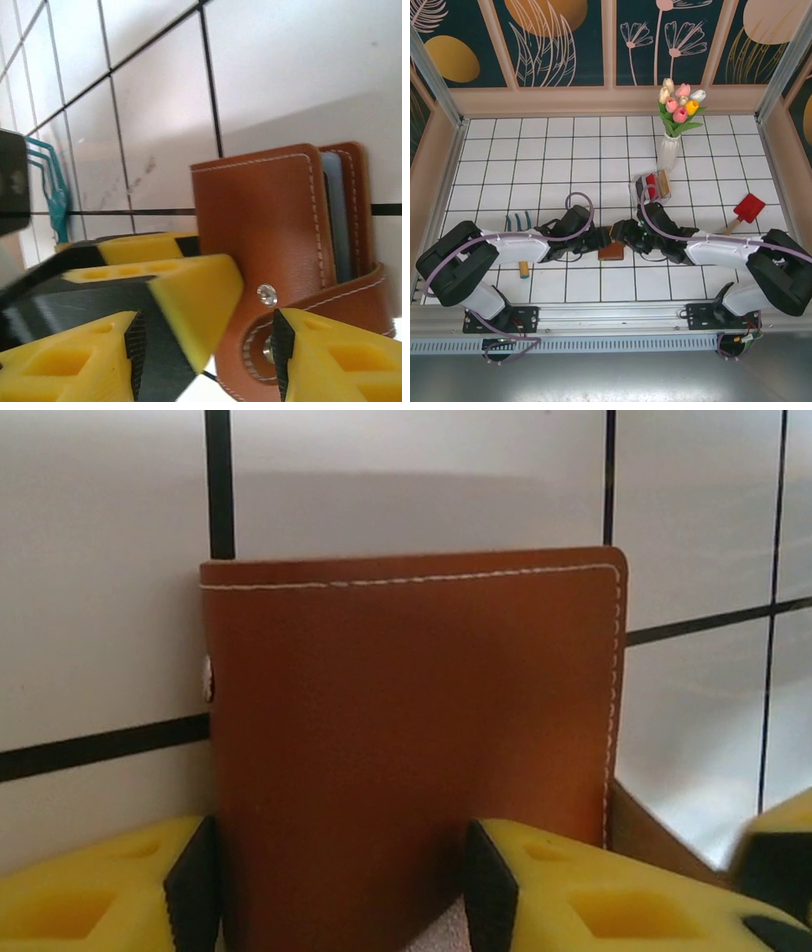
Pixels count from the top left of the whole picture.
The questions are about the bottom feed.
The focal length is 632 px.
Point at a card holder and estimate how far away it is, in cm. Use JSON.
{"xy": [415, 710], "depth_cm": 9.0}
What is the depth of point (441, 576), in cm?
8.9
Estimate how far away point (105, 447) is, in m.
0.082
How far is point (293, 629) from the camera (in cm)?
7.9
